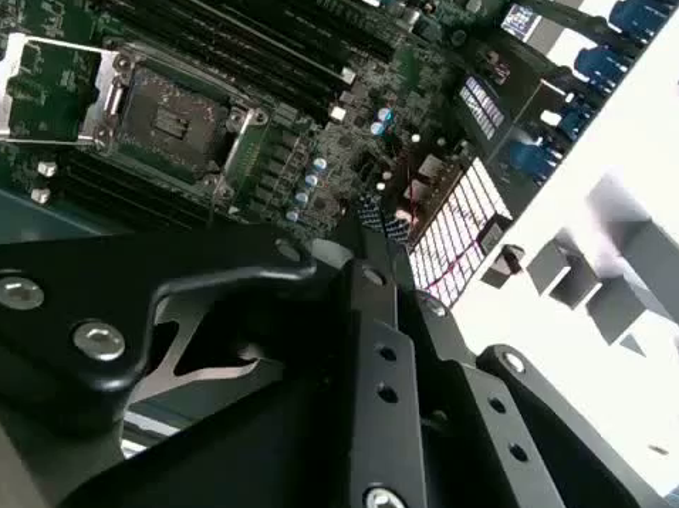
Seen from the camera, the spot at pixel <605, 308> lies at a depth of 0.415 meters.
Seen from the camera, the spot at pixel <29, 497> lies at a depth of 0.062 meters.
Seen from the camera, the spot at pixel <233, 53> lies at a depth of 0.324 meters.
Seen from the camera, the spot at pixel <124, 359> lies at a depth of 0.071 meters.
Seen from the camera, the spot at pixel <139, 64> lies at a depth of 0.326 meters.
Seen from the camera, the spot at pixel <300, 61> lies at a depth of 0.326 meters.
